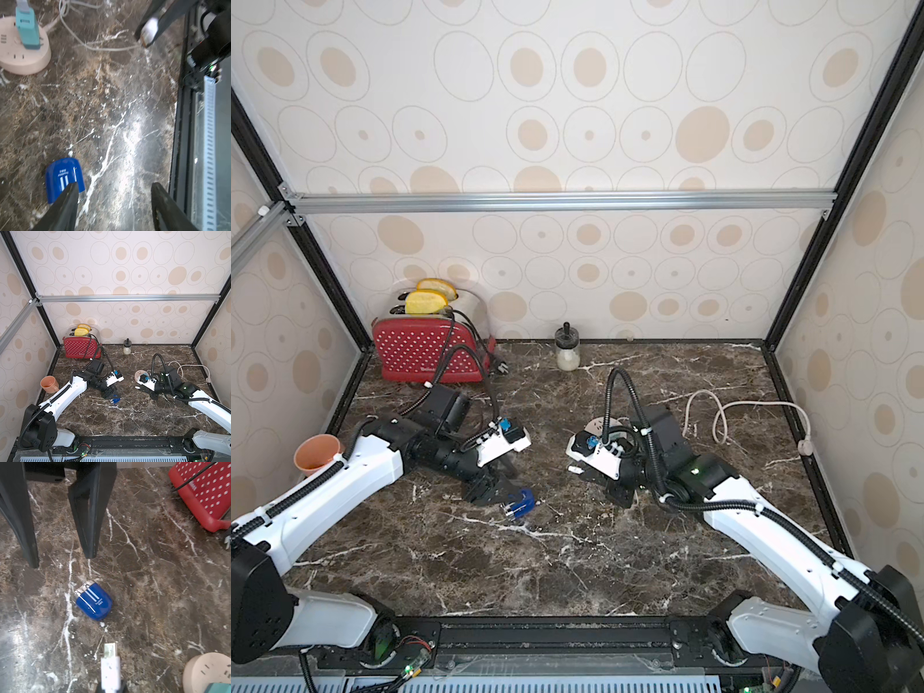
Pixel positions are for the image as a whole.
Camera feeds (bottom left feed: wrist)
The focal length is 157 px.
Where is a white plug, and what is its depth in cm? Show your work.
Pixel: (110, 671)
Edge pixels: (100, 675), (120, 674)
Apparent size = sqrt((120 - 100)**2 + (675 - 674)**2) = 20 px
Physical size ~ 1.0 cm
Depth = focal length * physical size / apparent size = 157 * 1.0 / 20 = 7.8 cm
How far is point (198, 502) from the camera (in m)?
0.436
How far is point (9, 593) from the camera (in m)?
0.309
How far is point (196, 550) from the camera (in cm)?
40.9
